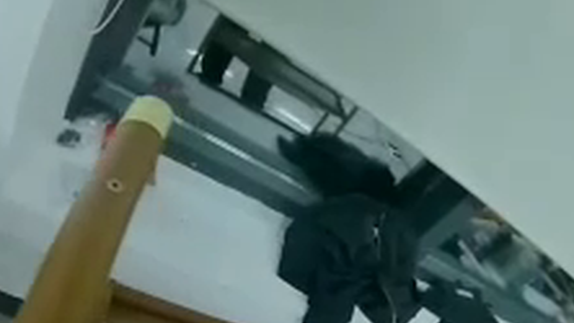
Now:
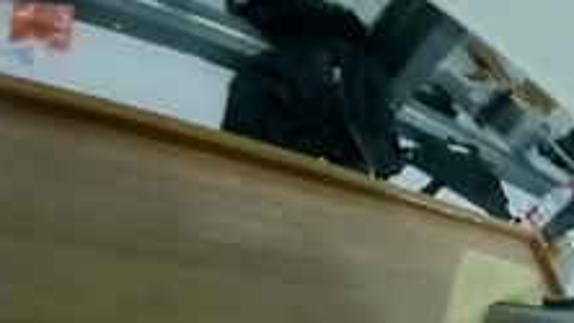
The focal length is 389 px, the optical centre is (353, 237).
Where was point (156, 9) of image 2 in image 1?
[228, 152]
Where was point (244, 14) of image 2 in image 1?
[296, 159]
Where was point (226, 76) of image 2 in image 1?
[282, 221]
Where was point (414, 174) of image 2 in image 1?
[427, 316]
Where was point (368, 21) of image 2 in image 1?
[398, 178]
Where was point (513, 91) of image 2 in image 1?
[513, 234]
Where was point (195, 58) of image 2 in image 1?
[257, 201]
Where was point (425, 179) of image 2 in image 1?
[435, 320]
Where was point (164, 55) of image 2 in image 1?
[230, 197]
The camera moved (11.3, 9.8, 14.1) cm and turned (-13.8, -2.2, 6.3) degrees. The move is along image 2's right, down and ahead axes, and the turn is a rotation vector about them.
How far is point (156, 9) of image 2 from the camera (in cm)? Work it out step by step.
Same point in image 1: (228, 152)
Lens distortion: too large to triangulate
Depth ≈ 70.8 cm
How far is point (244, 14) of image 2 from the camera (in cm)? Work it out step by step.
Same point in image 1: (296, 159)
Lens distortion: too large to triangulate
Depth ≈ 92.0 cm
